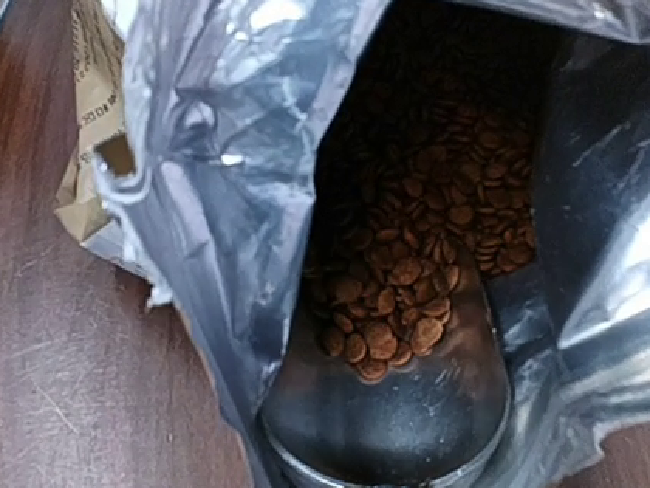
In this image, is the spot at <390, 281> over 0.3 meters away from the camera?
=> no
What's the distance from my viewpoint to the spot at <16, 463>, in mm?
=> 163 millimeters
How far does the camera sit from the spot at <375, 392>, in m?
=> 0.125 meters
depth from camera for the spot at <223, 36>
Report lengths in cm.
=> 6.9 centimeters
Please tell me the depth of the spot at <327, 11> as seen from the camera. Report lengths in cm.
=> 6.9 centimeters
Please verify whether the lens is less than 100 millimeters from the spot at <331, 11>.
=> yes
